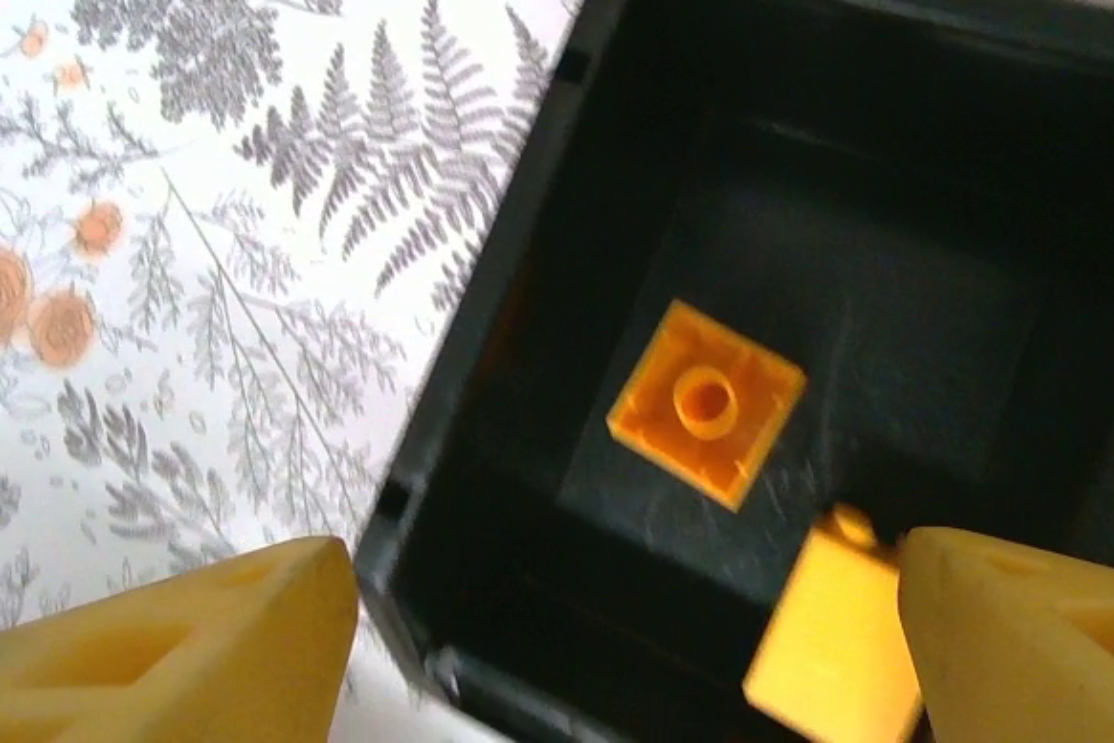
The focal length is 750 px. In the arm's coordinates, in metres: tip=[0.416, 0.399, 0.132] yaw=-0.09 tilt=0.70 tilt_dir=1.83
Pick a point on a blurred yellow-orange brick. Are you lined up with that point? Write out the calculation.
Blurred yellow-orange brick: at (827, 648)
Where the gripper would land, going straight down: (739, 502)
Error right in the image ≈ 0.022 m
Error up in the image ≈ -0.027 m
Image right, in the arm's axes = (cos(yaw), sin(yaw)) = (cos(-0.09), sin(-0.09)) = (0.996, -0.090)
Image up, in the arm's axes = (-sin(yaw), cos(yaw)) = (0.090, 0.996)
Move = error right * image right + error up * image up = 0.022 * (0.996, -0.090) + (-0.027) * (0.090, 0.996) = (0.019, -0.029) m
New position = tip + move = (0.416, 0.399) + (0.019, -0.029) = (0.435, 0.370) m
Length of the move = sqrt(0.019^2 + (-0.029)^2) = 0.035 m
Lined up (within 0.02 m)? 0.035 >= 0.02, so no
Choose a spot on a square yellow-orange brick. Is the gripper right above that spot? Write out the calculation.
Square yellow-orange brick: at (705, 403)
Where the gripper would land, going straight down: (739, 502)
Error right in the image ≈ -0.001 m
Error up in the image ≈ 0.024 m
Image right, in the arm's axes = (cos(yaw), sin(yaw)) = (cos(-0.09), sin(-0.09)) = (0.996, -0.090)
Image up, in the arm's axes = (-sin(yaw), cos(yaw)) = (0.090, 0.996)
Move = error right * image right + error up * image up = -0.001 * (0.996, -0.090) + 0.024 * (0.090, 0.996) = (0.001, 0.024) m
New position = tip + move = (0.416, 0.399) + (0.001, 0.024) = (0.417, 0.423) m
Length of the move = sqrt(0.001^2 + 0.024^2) = 0.024 m
Lined up (within 0.02 m)? 0.024 >= 0.02, so no
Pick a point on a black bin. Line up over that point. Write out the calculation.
Black bin: at (575, 207)
Where the gripper would land, going straight down: (739, 502)
Error right in the image ≈ -0.022 m
Error up in the image ≈ 0.063 m
Image right, in the arm's axes = (cos(yaw), sin(yaw)) = (cos(-0.09), sin(-0.09)) = (0.996, -0.090)
Image up, in the arm's axes = (-sin(yaw), cos(yaw)) = (0.090, 0.996)
Move = error right * image right + error up * image up = -0.022 * (0.996, -0.090) + 0.063 * (0.090, 0.996) = (-0.016, 0.065) m
New position = tip + move = (0.416, 0.399) + (-0.016, 0.065) = (0.400, 0.464) m
Length of the move = sqrt((-0.016)^2 + 0.065^2) = 0.067 m
Lined up to begin with (within 0.02 m)? 0.067 >= 0.02, so no
